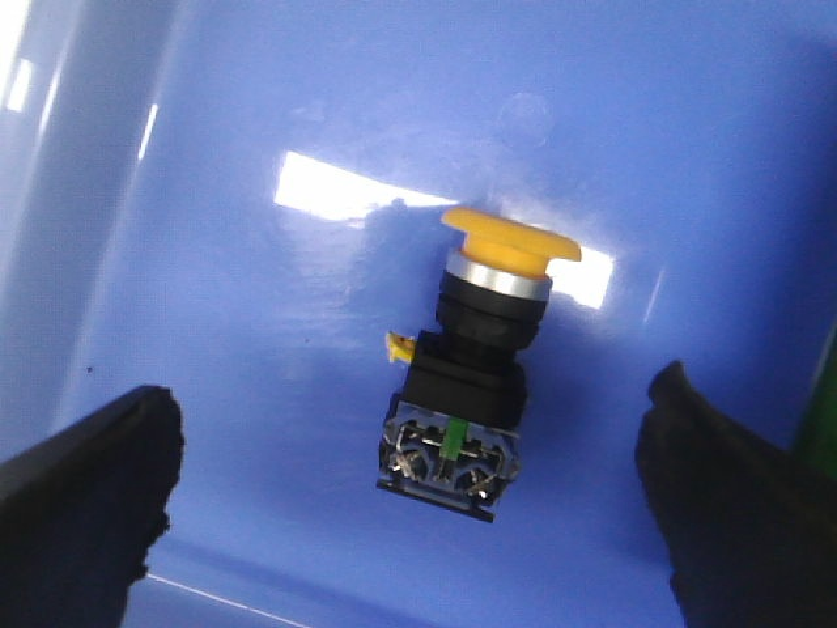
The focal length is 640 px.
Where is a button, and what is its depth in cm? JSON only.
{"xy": [470, 360], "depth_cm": 16.8}
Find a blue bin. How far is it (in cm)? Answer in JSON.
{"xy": [198, 329], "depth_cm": 19.6}
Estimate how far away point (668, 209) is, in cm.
18.6
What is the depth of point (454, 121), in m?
0.187
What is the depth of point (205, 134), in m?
0.190
